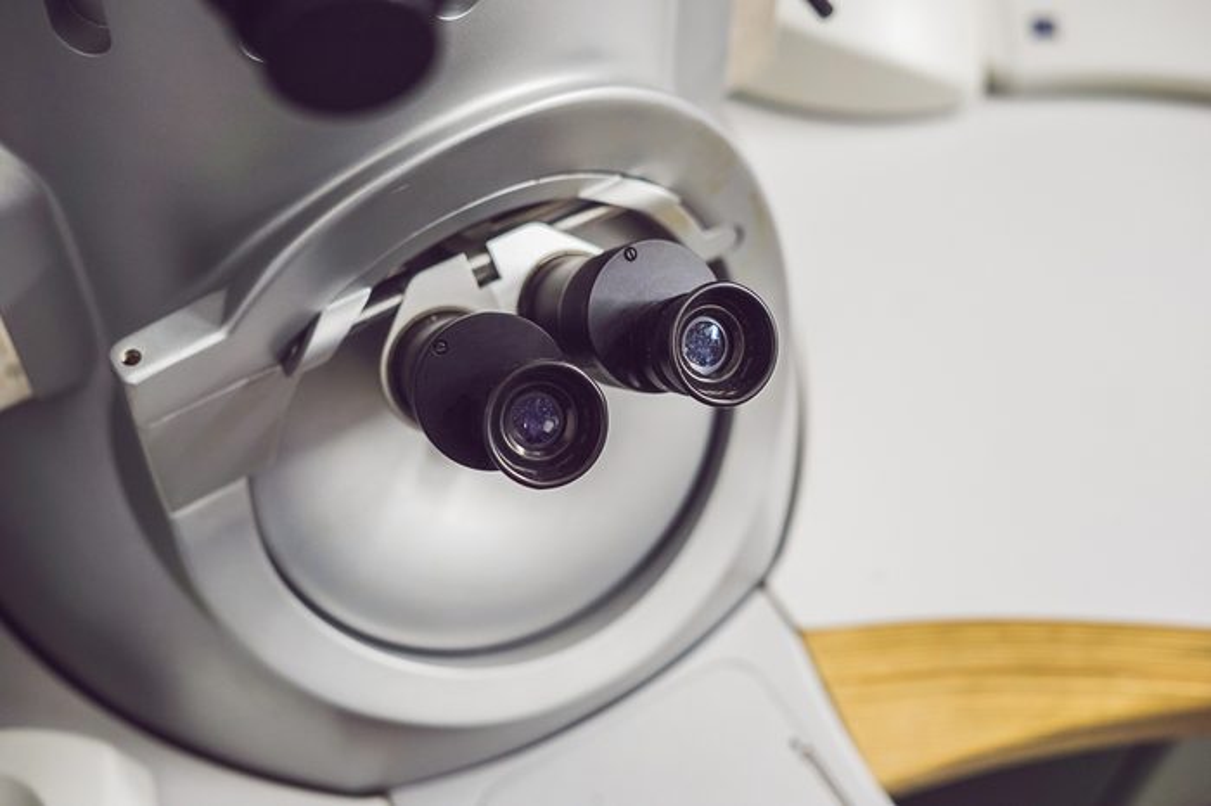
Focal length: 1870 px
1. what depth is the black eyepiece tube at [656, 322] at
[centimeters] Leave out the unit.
61.9
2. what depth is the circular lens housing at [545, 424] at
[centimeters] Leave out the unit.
61.3
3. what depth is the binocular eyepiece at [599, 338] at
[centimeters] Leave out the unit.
63.4
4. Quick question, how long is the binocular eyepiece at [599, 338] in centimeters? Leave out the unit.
12.5
